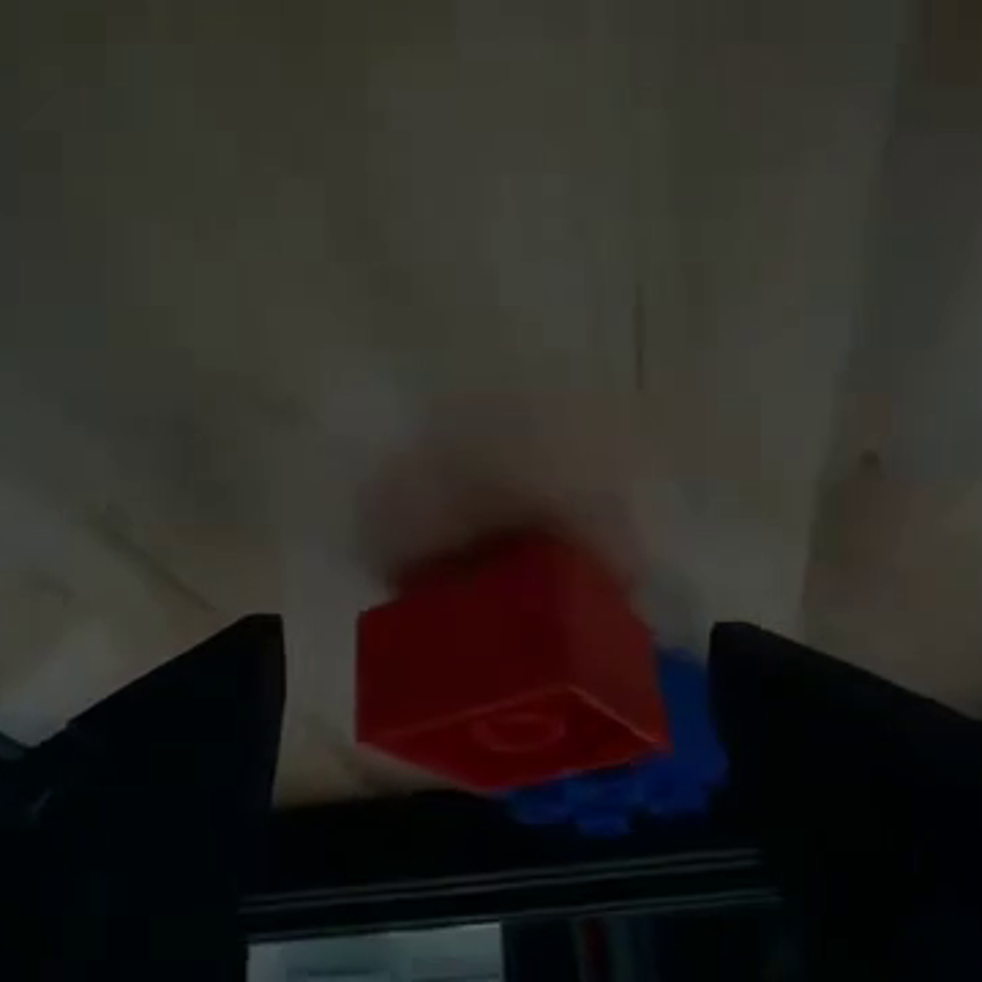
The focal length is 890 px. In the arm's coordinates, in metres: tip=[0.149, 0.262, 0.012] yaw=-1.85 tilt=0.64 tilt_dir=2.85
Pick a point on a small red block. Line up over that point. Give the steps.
Small red block: pixel (511, 664)
Where the gripper would land: (507, 648)
Offset right in the picture ~ 0.001 m
Offset up in the picture ~ -0.003 m
Picture right, in the arm's axes = (cos(yaw), sin(yaw)) = (cos(-1.85), sin(-1.85)) = (-0.276, -0.961)
Picture up, in the arm's axes = (-sin(yaw), cos(yaw)) = (0.961, -0.276)
Move = offset right * picture right + offset up * picture up = 0.001 * (-0.276, -0.961) + (-0.003) * (0.961, -0.276) = (-0.003, 0.000) m
Target = tip + move = (0.149, 0.262) + (-0.003, 0.000) = (0.146, 0.262) m
Length of the move = sqrt((-0.003)**2 + 0.000**2) = 0.003 m
Lined up already (within 0.02 m)? 0.003 < 0.02, so yes
